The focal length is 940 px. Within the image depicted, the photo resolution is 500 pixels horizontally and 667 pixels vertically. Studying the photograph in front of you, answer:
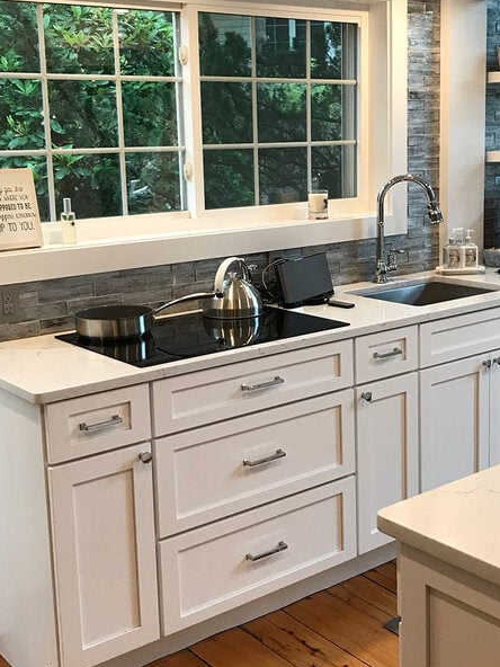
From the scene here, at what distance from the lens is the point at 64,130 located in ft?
10.2

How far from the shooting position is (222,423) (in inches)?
107

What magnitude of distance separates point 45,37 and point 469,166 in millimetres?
1950

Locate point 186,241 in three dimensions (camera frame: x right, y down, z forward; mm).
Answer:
(-219, -318, 3245)

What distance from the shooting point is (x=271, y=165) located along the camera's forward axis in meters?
3.64

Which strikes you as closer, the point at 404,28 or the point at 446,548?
the point at 446,548

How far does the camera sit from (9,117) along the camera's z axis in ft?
9.85

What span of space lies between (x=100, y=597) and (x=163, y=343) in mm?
741

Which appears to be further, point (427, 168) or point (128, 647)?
point (427, 168)

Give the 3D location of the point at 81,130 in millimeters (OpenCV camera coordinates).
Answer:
(-563, -681, 3143)

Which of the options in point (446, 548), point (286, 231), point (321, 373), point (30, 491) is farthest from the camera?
point (286, 231)

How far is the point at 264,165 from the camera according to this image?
3.61 meters

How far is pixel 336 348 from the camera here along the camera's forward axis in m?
2.96

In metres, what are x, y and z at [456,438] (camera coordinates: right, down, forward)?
(0.75, 0.38, 3.40)

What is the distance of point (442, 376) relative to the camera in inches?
130

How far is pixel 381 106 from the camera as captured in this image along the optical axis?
150 inches

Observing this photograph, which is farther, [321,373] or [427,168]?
[427,168]

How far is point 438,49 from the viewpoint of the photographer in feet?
12.9

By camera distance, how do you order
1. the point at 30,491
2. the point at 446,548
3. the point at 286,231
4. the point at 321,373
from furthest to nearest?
the point at 286,231
the point at 321,373
the point at 30,491
the point at 446,548

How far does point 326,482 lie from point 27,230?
1.24 m

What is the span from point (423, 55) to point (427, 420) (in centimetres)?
160

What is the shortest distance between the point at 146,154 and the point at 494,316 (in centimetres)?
139

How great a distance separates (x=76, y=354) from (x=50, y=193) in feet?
2.20
